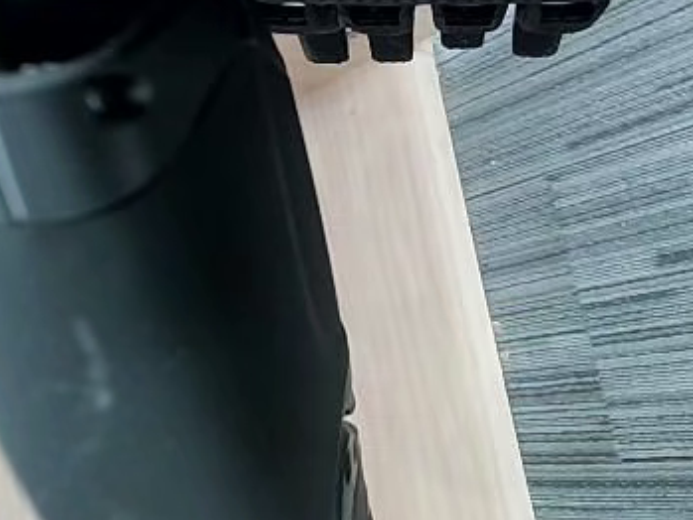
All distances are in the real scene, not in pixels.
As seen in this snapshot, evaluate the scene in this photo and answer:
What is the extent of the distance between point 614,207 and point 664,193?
0.174 ft

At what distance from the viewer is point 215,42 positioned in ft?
0.202

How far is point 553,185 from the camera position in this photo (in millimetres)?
640

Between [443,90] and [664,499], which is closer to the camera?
[664,499]

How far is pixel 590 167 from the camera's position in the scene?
60.6 cm

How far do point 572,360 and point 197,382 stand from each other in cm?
63.8

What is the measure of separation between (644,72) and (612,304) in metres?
0.243

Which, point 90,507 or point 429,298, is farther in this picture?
point 429,298

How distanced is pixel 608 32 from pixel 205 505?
2.082 ft

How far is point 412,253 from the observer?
2.374ft

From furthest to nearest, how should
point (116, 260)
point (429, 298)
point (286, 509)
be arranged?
point (429, 298)
point (286, 509)
point (116, 260)

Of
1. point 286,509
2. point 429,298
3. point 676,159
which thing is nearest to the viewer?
point 286,509

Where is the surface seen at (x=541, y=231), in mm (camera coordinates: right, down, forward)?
(219, -32, 656)

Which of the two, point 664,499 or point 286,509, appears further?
point 664,499

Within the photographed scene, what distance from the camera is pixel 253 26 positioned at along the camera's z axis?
0.221ft

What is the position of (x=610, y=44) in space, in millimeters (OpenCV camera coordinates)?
(275, -225, 575)

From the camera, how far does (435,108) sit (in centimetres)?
72.0

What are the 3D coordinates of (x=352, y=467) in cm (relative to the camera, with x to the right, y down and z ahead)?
(0.1, 3.2, 10.0)

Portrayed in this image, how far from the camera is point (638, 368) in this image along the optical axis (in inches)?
23.34

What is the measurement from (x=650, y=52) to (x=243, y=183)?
609 millimetres

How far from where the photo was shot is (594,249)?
612 millimetres

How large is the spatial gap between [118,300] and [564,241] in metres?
0.632

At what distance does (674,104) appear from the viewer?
1.760ft
